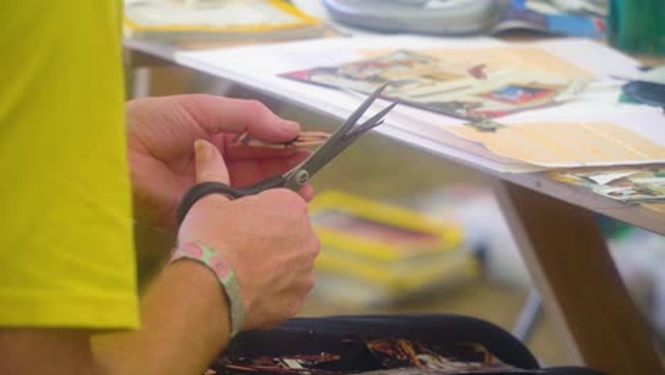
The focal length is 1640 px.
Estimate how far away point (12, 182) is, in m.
0.907
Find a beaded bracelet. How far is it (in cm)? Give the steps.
Pixel: (220, 276)
Edge pixels: (191, 243), (243, 318)
Span in pixels = √((243 - 191)² + (318 - 243)²) = 91 px
Real span ≈ 5.7 cm
Distance from the camera = focal length × real span / span in pixels = 1640 × 5.7 / 91 = 102.7 cm
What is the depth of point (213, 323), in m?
1.018
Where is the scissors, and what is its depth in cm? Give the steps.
Pixel: (301, 168)
Edge pixels: (176, 219), (392, 105)
Span in pixels = √((392 - 176)² + (219 - 105)²) = 244 px
Real span ≈ 16.8 cm
Distance from the camera = focal length × real span / span in pixels = 1640 × 16.8 / 244 = 112.9 cm
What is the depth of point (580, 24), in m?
1.643
